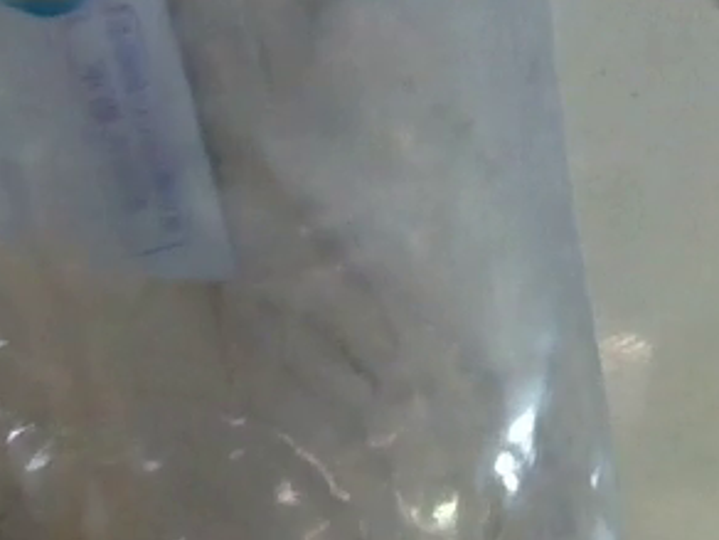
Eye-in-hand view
Depth estimate for the surface at [57, 287], please.
a. 4.2 inches
b. 1.1 inches
c. 2.1 inches
d. 0.5 inches
=> a. 4.2 inches
Estimate the camera's range to the surface at [200, 287].
a. 2.6 inches
b. 4.1 inches
c. 1.0 inches
d. 1.6 inches
=> b. 4.1 inches
Tell me how far into the scene the bottle at [284, 351] sits, measured from the camera.
a. 2.1 inches
b. 4.1 inches
=> b. 4.1 inches
What depth would a depth sensor at the camera report for the surface at [589, 126]?
a. 3.6 inches
b. 7.9 inches
c. 17.4 inches
d. 1.6 inches
=> a. 3.6 inches
Need depth of the surface at [215, 151] from the camera.
a. 3.8 inches
b. 1.3 inches
c. 2.2 inches
=> a. 3.8 inches
What is the distance between the camera and the surface at [338, 326]?
a. 6.7 inches
b. 4.0 inches
=> b. 4.0 inches
Let me know whether the surface at [176, 3] is farther from the camera than 8 inches.
a. No
b. Yes
=> a. No
Report the depth value at the surface at [306, 383].
a. 2.0 inches
b. 4.2 inches
c. 2.9 inches
=> b. 4.2 inches
